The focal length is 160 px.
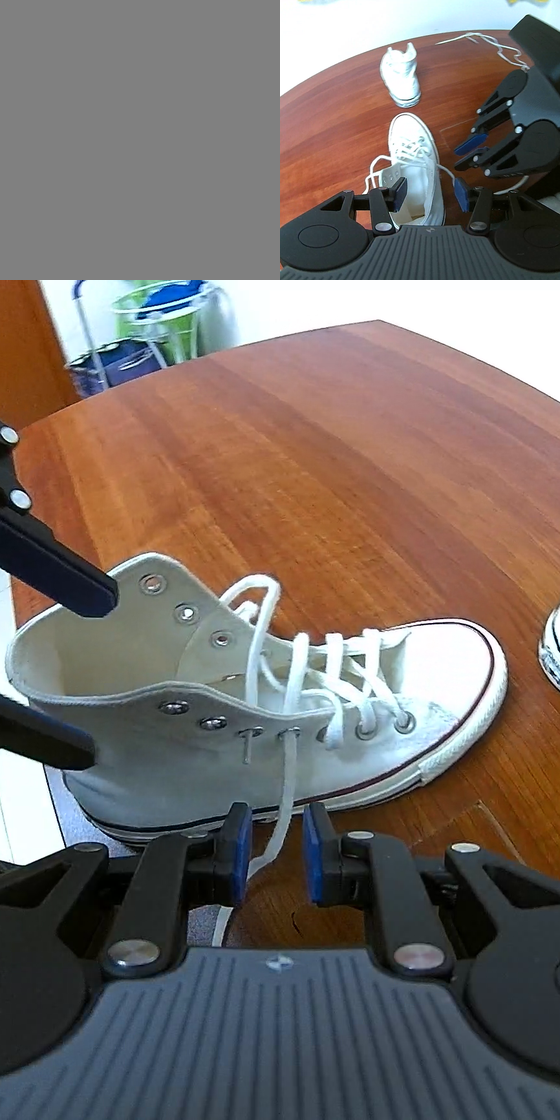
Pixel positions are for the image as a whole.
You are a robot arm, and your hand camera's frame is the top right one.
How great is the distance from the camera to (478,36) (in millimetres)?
592

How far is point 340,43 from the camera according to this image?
506mm

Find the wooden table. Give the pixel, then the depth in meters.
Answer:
[320,120], 0.414 meters

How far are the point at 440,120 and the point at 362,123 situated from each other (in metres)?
0.196

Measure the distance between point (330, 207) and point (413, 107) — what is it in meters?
0.351

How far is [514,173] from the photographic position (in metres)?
0.126

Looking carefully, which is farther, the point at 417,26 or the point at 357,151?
the point at 417,26

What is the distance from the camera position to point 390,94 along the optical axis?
0.408 meters

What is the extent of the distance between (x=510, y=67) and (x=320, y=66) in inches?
29.90

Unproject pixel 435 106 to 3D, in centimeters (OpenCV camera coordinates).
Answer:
(4.0, -8.5, 39.9)

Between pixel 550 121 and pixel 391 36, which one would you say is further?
pixel 391 36

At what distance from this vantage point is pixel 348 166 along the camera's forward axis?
339 millimetres

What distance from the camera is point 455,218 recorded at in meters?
0.270

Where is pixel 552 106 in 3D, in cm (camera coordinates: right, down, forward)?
(11.5, -3.0, 10.3)

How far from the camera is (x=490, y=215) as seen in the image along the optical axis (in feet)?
0.220

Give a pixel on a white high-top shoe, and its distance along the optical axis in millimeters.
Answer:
(415, 155), 265 millimeters

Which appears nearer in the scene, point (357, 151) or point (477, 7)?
point (357, 151)

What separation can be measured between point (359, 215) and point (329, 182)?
0.350 ft

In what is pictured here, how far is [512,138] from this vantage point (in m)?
0.137

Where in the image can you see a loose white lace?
[501,51]
